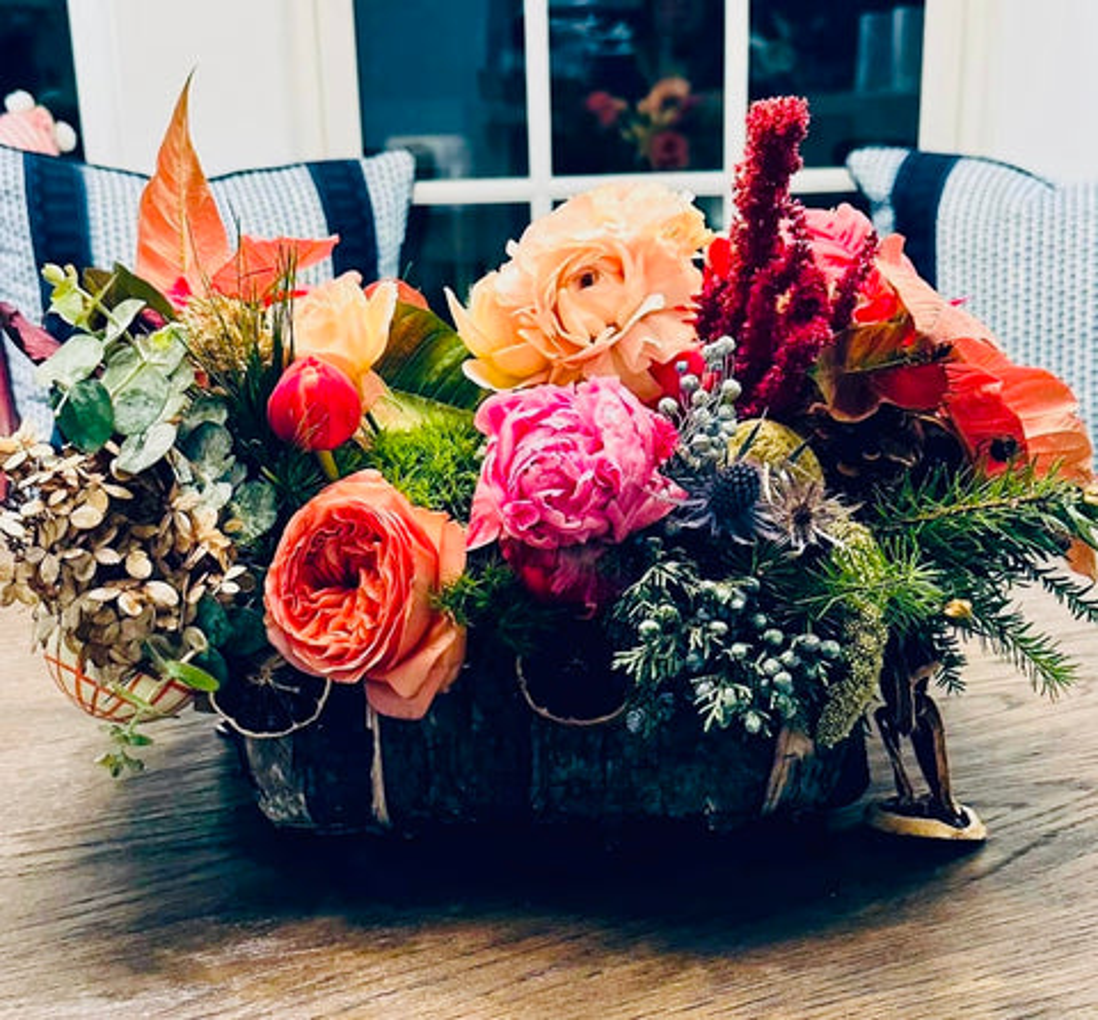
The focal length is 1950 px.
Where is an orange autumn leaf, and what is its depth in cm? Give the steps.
Location: (179, 213)
Opposite edges: (177, 287), (188, 78)
Apparent span = sqrt((188 - 177)^2 + (287 - 78)^2) = 209 px
Real span: about 10.2 cm
Depth = focal length * real span / apparent span = 1950 * 10.2 / 209 = 95.2 cm
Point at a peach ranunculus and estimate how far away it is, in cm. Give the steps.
Location: (589, 293)
Opposite edges: (465, 367), (705, 227)
Apparent span = sqrt((705 - 465)^2 + (367 - 227)^2) = 278 px
Real span: about 12.8 cm
Depth = focal length * real span / apparent span = 1950 * 12.8 / 278 = 89.8 cm
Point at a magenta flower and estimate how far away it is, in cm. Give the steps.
Location: (570, 472)
Opposite edges: (470, 524), (669, 421)
Apparent span = sqrt((669 - 470)^2 + (524 - 421)^2) = 224 px
Real span: about 9.5 cm
Depth = focal length * real span / apparent span = 1950 * 9.5 / 224 = 82.7 cm
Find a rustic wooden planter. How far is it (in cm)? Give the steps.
Location: (524, 767)
Opposite edges: (245, 762), (863, 776)
Apparent span = sqrt((863 - 245)^2 + (776 - 762)^2) = 618 px
Real span: about 28.6 cm
Depth = focal length * real span / apparent span = 1950 * 28.6 / 618 = 90.2 cm
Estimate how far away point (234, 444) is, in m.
0.888
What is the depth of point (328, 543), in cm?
84.5
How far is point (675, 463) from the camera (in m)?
0.842
